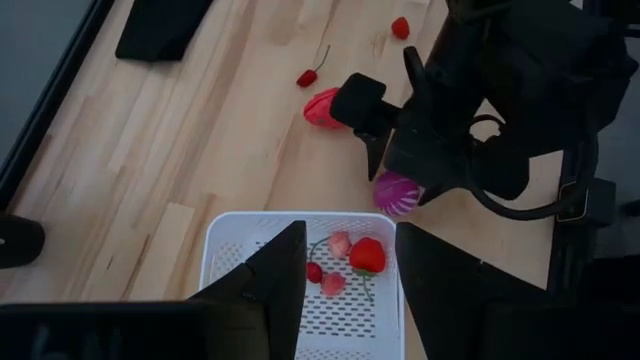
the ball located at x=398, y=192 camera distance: 344 millimeters.
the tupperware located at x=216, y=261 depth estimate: 362 millimeters.
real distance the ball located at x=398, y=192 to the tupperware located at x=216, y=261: 215 millimeters.
